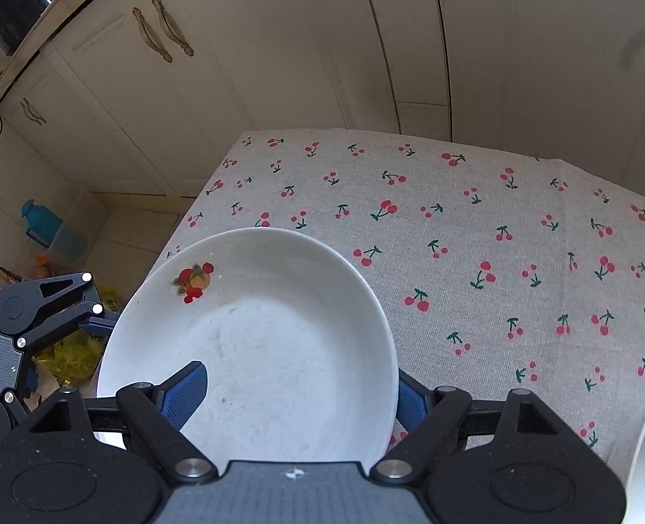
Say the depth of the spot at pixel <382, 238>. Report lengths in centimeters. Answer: About 20.5 centimeters
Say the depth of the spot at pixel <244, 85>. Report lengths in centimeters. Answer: About 54.6 centimeters
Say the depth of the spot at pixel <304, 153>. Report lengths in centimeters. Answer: About 26.5 centimeters
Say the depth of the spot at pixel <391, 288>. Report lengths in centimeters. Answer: About 18.7 centimeters
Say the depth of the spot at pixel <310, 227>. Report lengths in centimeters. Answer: About 22.4 centimeters
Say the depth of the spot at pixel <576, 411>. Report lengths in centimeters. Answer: About 12.1 centimeters
